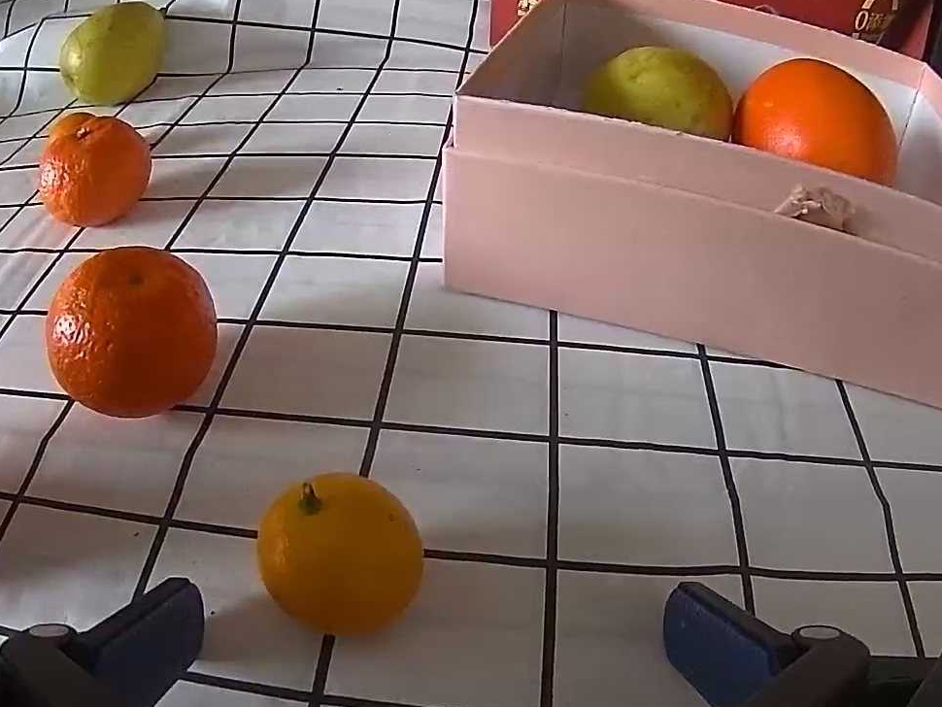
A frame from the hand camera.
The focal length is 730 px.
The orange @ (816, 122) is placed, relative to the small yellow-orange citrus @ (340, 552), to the right in this shot.
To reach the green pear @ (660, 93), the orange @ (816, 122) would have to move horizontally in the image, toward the left.
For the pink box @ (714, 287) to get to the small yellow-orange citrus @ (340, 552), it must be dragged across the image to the left.
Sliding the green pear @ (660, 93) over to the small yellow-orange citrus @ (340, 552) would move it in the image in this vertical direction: down.
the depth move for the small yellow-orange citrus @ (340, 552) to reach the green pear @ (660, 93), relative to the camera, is farther
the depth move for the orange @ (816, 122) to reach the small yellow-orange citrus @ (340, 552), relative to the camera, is closer
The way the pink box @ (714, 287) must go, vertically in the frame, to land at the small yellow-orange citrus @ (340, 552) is down.
